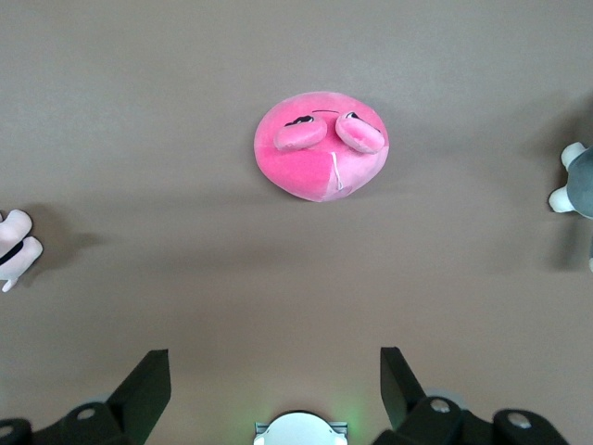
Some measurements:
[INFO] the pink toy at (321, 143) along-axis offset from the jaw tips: 28.4 centimetres.
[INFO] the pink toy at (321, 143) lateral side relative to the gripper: Right.
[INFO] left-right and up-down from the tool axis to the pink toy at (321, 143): 4.1 centimetres right, 12.5 centimetres up.
